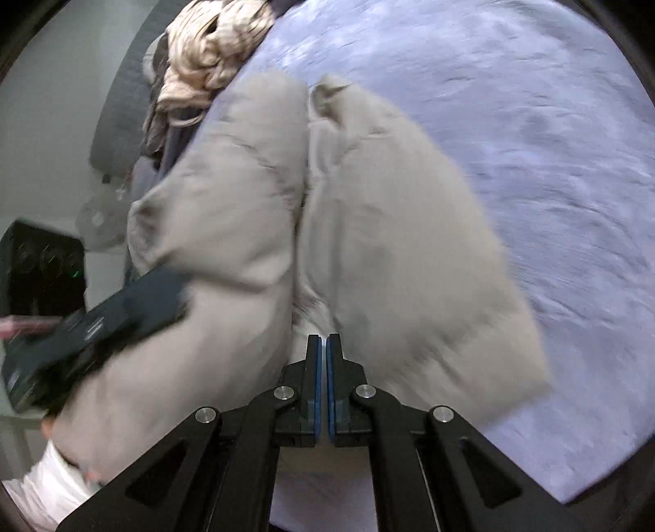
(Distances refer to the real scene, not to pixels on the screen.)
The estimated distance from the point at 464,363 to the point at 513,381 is 2.8 cm.
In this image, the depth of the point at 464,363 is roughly 9.8 cm.
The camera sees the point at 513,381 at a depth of 8.3 cm.
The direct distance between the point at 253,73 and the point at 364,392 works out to 52.0 cm.
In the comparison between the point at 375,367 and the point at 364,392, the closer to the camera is the point at 364,392.
